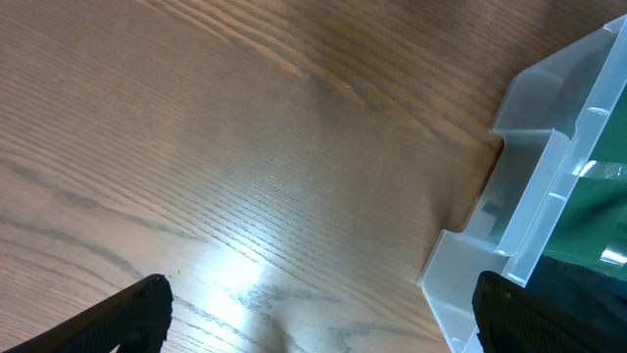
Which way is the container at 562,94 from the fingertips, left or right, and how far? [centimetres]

right: 18.5

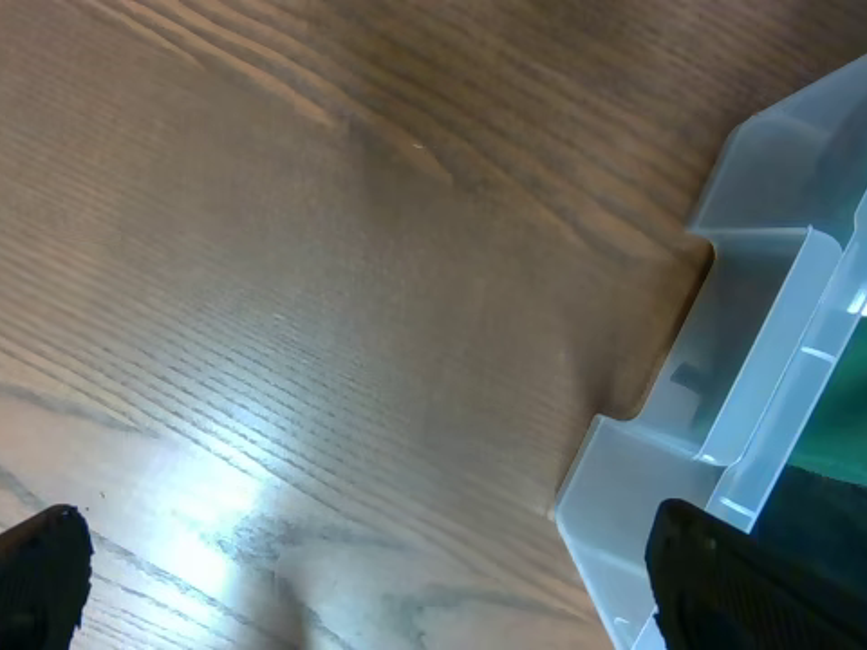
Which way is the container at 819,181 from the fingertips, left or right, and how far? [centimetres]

right: 18.3

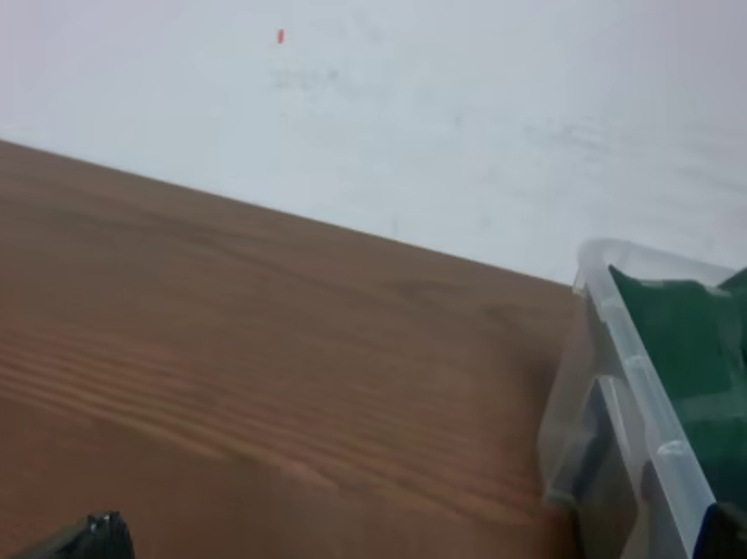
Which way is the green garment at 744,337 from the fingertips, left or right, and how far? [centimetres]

right: 17.5

